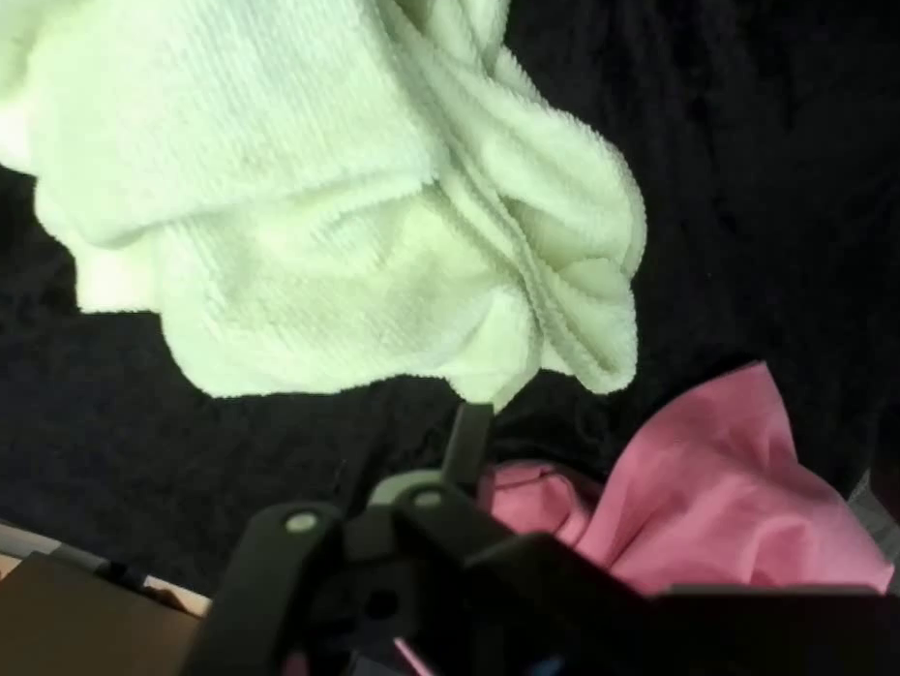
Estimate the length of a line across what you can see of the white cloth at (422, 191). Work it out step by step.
Real span ≈ 17.5 cm
Opposite edges: (37, 191), (638, 191)
Span in the image = 638 - 37 = 601 px
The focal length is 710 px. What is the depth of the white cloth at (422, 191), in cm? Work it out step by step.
Distance from the camera = focal length * real span / span in the image = 710 * 17.5 / 601 = 20.7 cm
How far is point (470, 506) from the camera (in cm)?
11.4
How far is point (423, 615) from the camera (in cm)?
11.6
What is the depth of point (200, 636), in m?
0.085
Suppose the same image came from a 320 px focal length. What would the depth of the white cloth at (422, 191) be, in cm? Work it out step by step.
Distance from the camera = focal length * real span / span in the image = 320 * 17.5 / 601 = 9.3 cm
